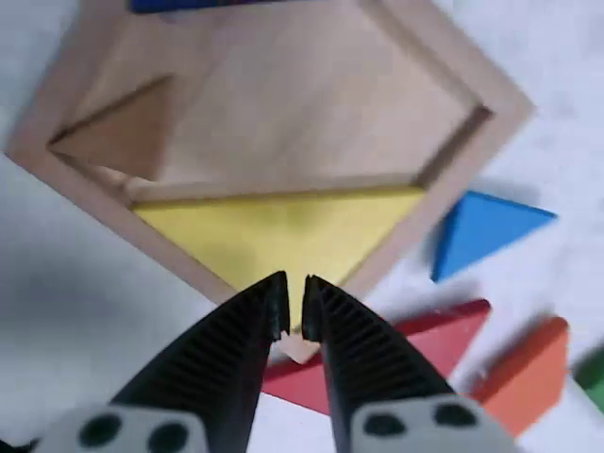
The distance from the camera to the yellow triangle at column 284, row 232 comes out to 14.9 cm.
The estimated depth of the point at column 176, row 397 from the camera is 8.2 cm.
As far as I can tell, the tan triangle at column 123, row 137 is 13.8 cm from the camera.
Relative to the camera, the square wooden tray at column 490, row 93 sits at a depth of 13.5 cm.
The distance of the yellow triangle at column 284, row 232 from the tan triangle at column 123, row 137 is about 6.1 cm.
Taking depth into account, the light blue triangle at column 482, row 232 and the point at column 404, row 88 are 5.6 cm apart.
